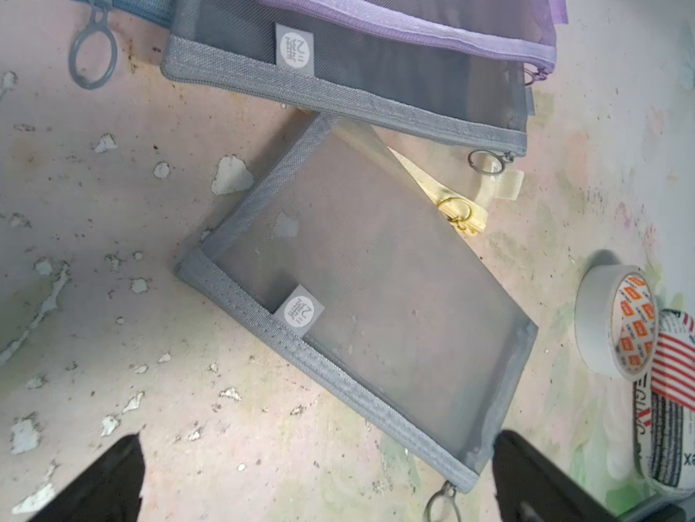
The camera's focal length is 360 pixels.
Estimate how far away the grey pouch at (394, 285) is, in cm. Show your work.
True span ≈ 12.6 cm
Endpoints: (320, 383), (445, 220)
Span in the image = √((445 - 320)² + (383 - 220)²) = 205 px
Depth = focal length × true span / span in the image = 360 × 12.6 / 205 = 22.1 cm
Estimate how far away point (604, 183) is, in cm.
34.7
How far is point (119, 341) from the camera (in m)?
0.152
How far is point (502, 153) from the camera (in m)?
0.246
